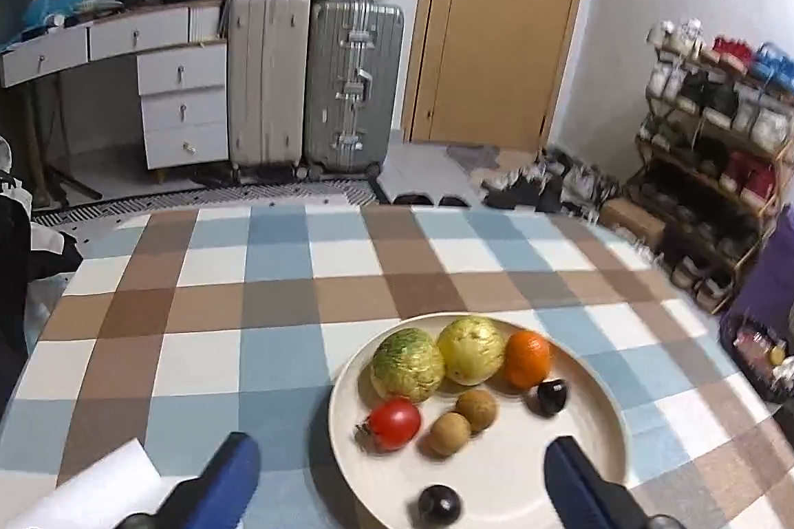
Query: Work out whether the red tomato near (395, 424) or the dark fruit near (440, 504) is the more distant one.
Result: The red tomato
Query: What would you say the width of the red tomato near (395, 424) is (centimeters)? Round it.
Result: About 3 cm
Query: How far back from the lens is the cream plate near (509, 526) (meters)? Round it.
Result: About 0.22 m
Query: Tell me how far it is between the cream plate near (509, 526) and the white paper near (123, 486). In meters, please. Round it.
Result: About 0.21 m
